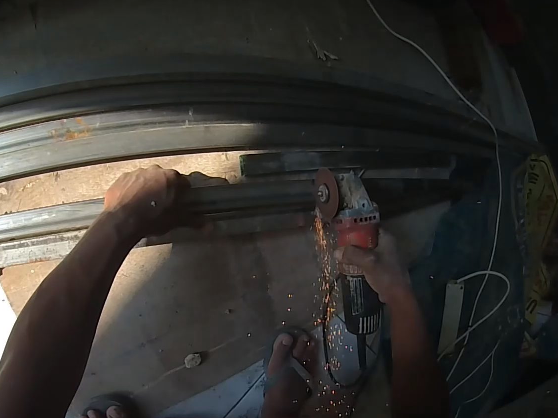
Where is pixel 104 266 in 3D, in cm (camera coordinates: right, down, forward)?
(-16.2, 5.1, 24.8)

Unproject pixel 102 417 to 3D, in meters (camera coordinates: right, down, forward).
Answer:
(-0.274, 0.325, 0.339)

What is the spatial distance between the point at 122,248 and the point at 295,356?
385 mm

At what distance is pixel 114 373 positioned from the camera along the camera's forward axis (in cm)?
38.2

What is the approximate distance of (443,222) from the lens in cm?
73.4

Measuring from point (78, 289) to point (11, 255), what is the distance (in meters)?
0.195

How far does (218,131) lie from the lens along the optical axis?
44.0cm

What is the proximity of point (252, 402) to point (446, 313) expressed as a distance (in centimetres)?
61.3

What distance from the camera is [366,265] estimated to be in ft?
1.321

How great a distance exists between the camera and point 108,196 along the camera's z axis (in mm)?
325

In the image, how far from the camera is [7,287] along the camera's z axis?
0.304 m

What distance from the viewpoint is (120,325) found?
394 millimetres

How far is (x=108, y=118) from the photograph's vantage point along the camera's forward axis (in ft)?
1.221

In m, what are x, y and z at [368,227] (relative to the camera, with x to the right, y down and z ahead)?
(0.131, 0.025, 0.432)

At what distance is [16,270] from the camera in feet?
1.031

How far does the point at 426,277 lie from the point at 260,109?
54.7 cm

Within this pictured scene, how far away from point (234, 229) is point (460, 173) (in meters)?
0.735

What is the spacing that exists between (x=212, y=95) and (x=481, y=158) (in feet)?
3.061
